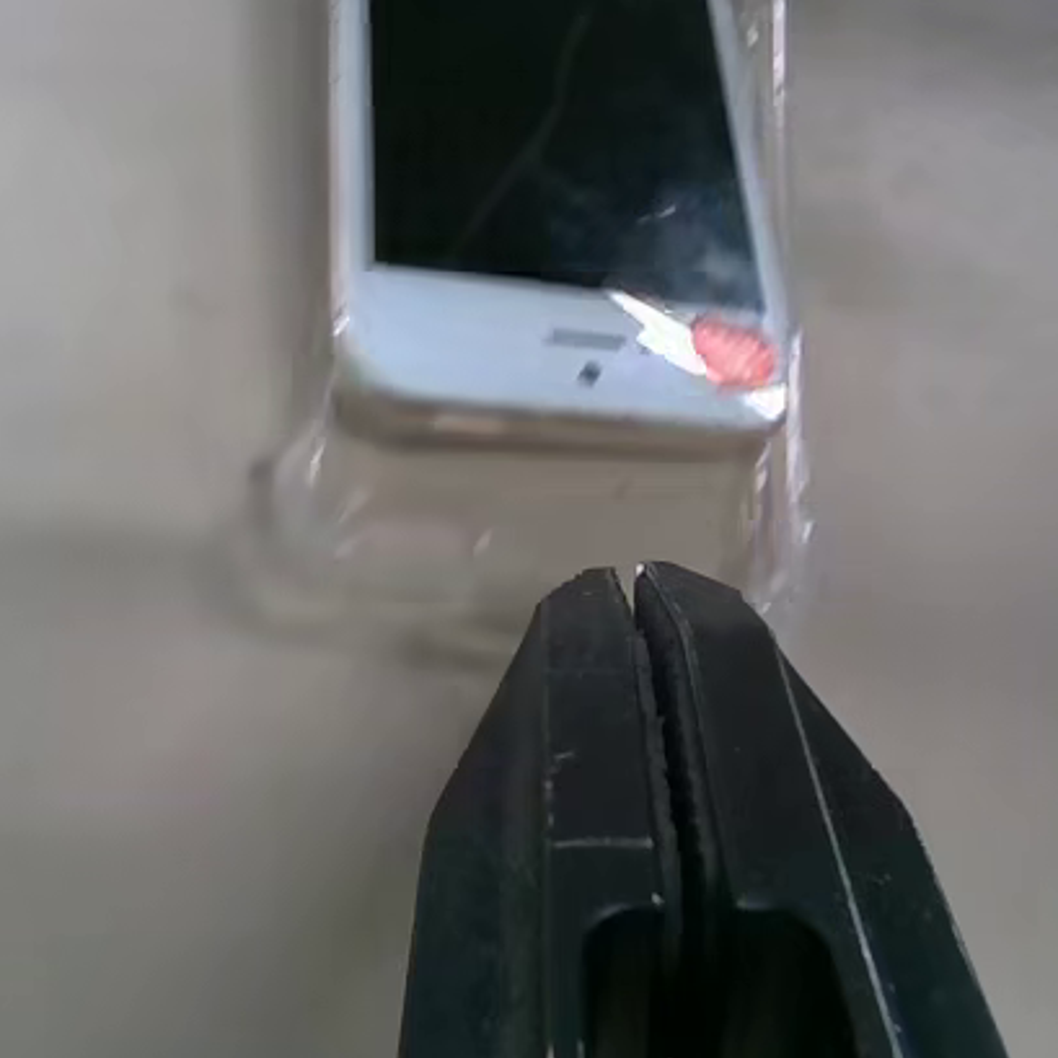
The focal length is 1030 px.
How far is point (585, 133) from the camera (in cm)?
12.3
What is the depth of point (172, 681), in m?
0.101
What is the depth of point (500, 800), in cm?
6.7
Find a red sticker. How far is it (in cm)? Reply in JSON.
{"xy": [738, 360], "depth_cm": 11.7}
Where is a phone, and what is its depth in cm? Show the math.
Position in the image: (560, 275)
Edge pixels: (334, 192), (766, 192)
Size in pixels = 766 − 334 = 432 px
Actual size ≈ 5.2 cm
Depth = focal length × actual size / size in pixels = 1030 × 5.2 / 432 = 12.4 cm
